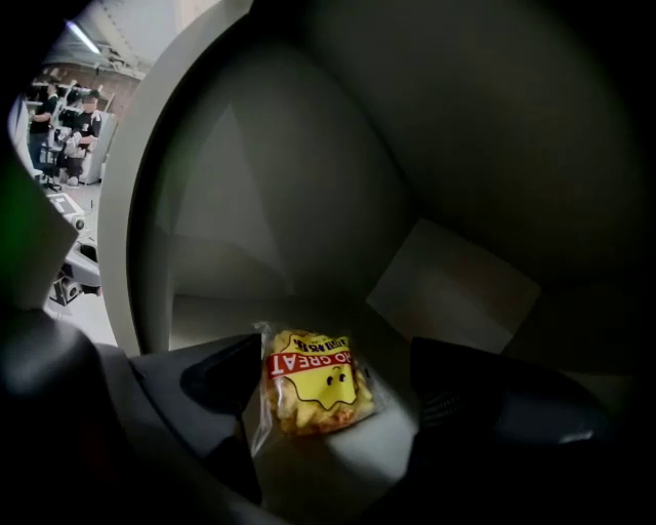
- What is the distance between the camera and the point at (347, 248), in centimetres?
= 22.7
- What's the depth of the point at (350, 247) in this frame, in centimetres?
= 22.7
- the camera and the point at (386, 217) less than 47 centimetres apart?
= yep
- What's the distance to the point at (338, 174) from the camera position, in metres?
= 0.155
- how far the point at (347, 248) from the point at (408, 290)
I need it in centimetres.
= 18.1
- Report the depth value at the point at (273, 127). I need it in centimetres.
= 9.8
